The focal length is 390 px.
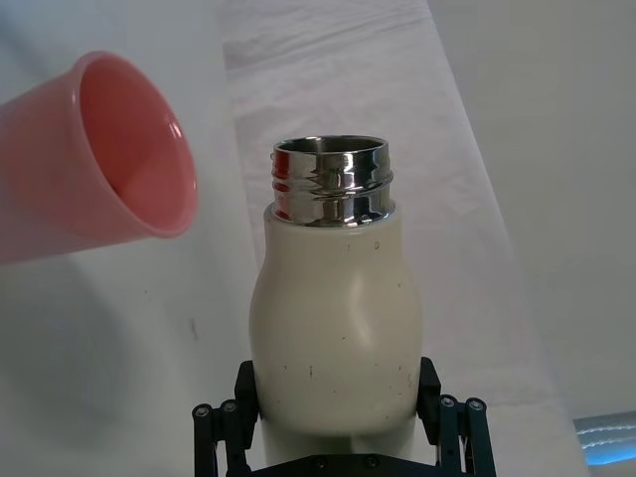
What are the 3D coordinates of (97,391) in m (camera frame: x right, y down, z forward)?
(-0.112, 0.074, 0.195)

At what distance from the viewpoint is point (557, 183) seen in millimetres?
716

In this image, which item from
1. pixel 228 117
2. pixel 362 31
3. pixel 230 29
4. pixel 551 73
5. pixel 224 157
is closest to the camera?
pixel 224 157

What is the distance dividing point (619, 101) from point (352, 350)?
847 millimetres

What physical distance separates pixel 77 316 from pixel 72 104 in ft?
0.409

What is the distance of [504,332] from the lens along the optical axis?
1.492 ft

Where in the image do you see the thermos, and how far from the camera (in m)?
[335,319], 0.129 m

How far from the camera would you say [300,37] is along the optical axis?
23.80 inches

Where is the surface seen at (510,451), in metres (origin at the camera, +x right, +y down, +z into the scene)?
(0.208, 0.228, 0.427)

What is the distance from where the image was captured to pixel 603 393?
2.063 ft

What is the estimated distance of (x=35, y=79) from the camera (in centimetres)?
20.9

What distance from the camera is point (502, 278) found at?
1.543 ft

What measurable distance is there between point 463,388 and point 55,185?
0.451 metres

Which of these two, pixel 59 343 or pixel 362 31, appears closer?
pixel 59 343

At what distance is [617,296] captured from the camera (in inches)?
26.09

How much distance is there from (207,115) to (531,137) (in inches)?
24.04

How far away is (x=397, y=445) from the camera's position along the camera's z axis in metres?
0.151

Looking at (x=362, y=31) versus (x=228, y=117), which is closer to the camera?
(x=228, y=117)
